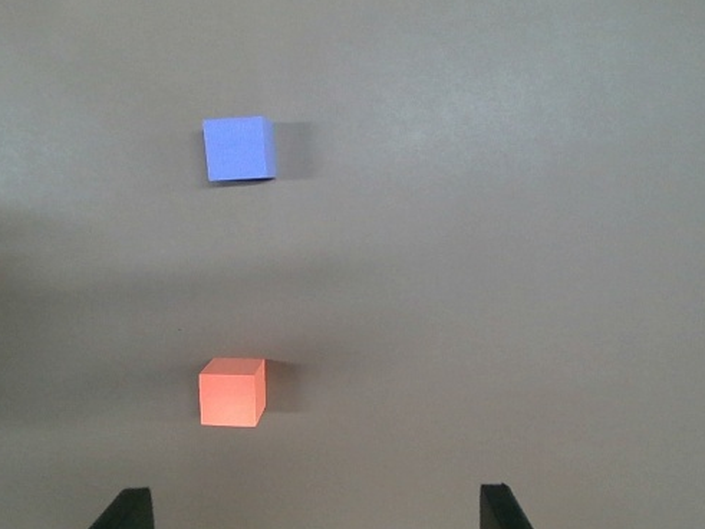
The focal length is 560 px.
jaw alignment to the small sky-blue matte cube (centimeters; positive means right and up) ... (-9.8, 16.2)
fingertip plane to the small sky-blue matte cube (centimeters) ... 40.7
